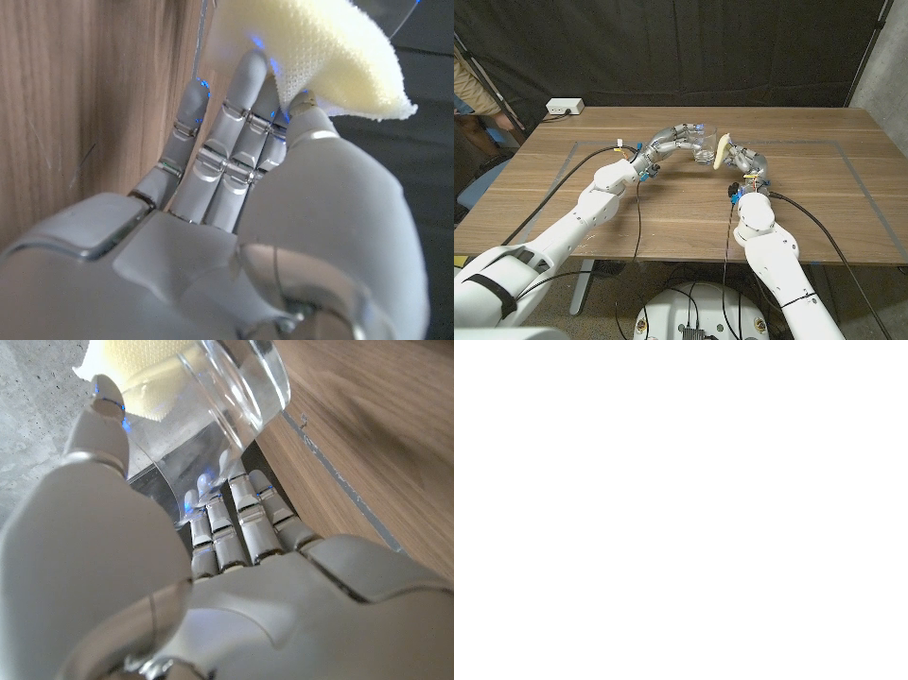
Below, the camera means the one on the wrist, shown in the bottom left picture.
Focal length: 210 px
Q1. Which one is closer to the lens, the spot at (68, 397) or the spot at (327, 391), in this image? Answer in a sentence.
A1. Looking at the spot at (68, 397) and the spot at (327, 391), what sits nearer the lens is the spot at (327, 391).

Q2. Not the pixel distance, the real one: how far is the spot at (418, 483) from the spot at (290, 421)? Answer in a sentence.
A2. The distance from the spot at (418, 483) to the spot at (290, 421) is 23.2 cm.

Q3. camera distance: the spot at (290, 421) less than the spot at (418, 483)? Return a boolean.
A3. False

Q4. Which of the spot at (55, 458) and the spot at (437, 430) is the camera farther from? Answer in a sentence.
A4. From the camera's viewpoint, the farther of the spot at (55, 458) and the spot at (437, 430) is the spot at (55, 458).

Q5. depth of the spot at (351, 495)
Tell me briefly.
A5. The depth of the spot at (351, 495) is 27.5 cm.

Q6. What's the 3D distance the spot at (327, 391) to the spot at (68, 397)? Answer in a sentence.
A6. A string stretched from the spot at (327, 391) to the spot at (68, 397) would measure 86.5 cm.

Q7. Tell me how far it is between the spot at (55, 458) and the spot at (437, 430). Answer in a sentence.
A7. Going straight from the spot at (55, 458) to the spot at (437, 430) covers 112.6 cm.

